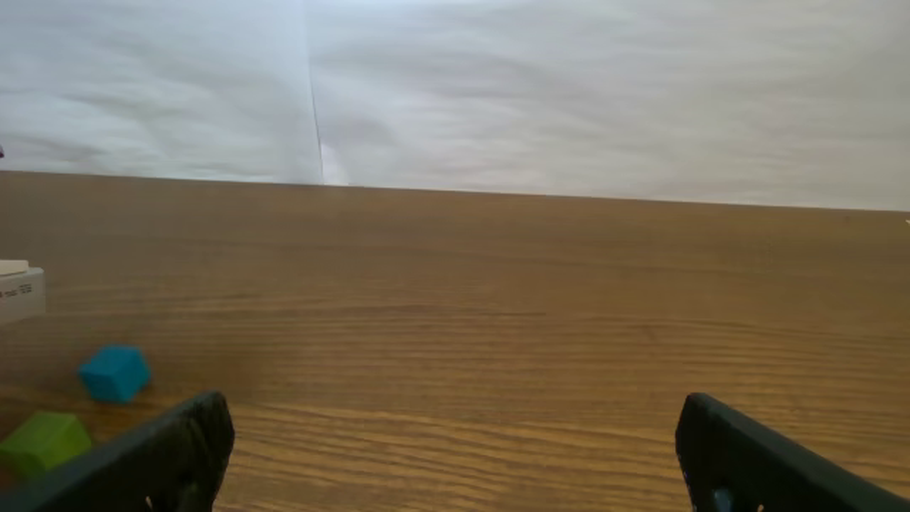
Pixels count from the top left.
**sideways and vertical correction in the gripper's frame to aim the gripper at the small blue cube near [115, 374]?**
Left by 22.7cm / down by 13.8cm

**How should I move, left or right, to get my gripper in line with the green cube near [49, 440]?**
Left

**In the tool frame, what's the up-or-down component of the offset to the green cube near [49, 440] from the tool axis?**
Down by 13.8cm

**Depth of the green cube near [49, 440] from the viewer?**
Approx. 25.9cm

